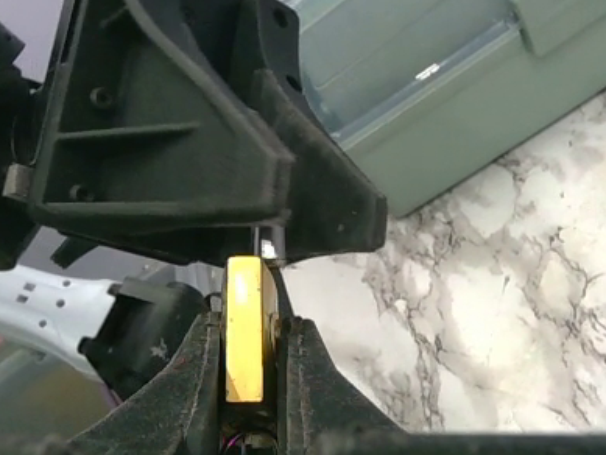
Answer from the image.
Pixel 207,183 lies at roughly 0.14 meters from the camera.
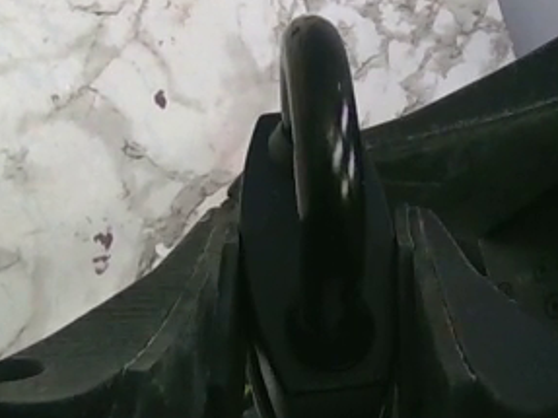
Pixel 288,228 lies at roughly 0.13 meters from the camera.
